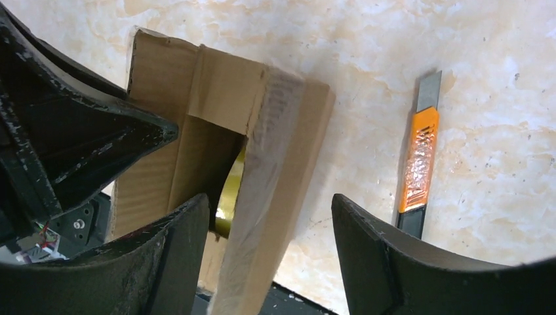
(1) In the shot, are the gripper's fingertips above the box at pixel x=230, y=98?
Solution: no
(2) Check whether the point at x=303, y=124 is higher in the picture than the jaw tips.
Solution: yes
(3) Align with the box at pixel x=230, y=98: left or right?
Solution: left
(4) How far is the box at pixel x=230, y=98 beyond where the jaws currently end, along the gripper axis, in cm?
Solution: 7.6 cm
